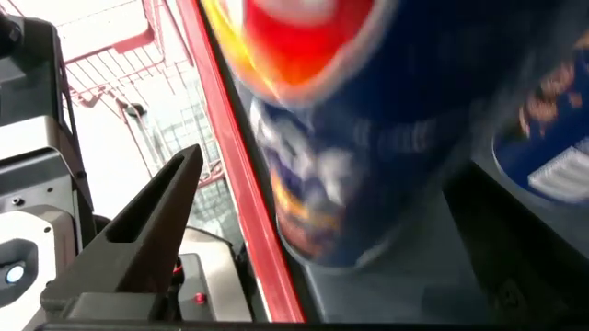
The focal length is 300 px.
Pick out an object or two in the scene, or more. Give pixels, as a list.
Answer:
- wire cart (175, 101)

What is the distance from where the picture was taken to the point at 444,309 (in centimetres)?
16.1

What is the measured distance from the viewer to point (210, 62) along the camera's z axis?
25.5 centimetres

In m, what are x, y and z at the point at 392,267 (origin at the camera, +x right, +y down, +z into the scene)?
(0.057, 0.059, 0.172)

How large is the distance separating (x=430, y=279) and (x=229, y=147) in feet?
0.516

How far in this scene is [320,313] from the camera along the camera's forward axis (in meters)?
0.166

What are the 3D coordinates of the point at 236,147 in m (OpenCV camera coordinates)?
(-0.042, -0.013, 0.222)

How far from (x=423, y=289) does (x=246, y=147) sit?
0.470ft

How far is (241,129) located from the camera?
0.734 feet

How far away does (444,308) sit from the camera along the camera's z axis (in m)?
0.161

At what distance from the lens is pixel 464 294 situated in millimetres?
163

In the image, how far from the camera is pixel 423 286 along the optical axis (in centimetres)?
16.7

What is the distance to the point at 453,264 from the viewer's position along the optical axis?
0.559 feet
